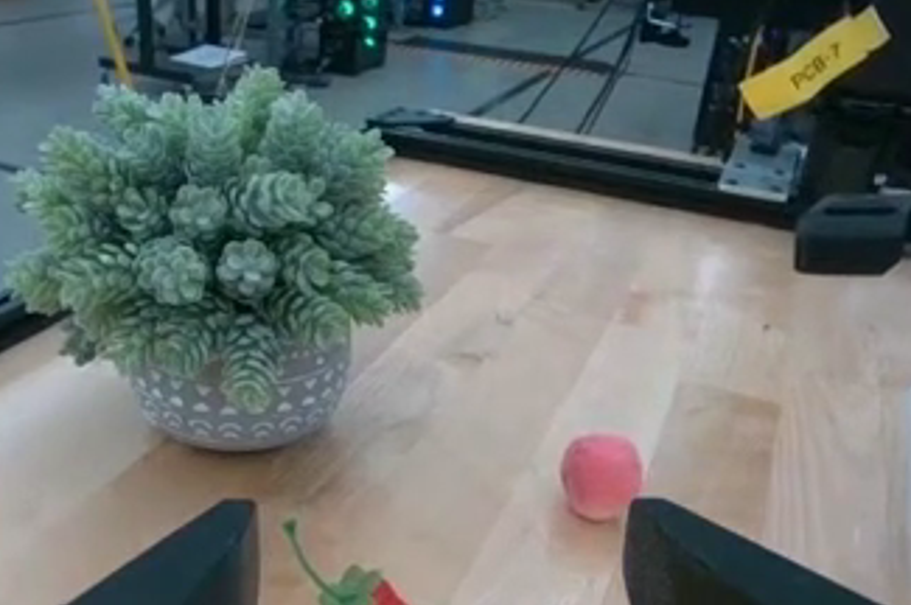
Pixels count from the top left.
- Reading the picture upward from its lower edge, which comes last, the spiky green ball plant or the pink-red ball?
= the spiky green ball plant
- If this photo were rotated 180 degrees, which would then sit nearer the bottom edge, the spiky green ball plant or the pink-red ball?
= the spiky green ball plant
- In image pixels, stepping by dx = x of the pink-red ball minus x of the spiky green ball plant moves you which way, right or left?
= right
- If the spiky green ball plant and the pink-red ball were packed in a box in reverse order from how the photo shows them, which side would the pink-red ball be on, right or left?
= left
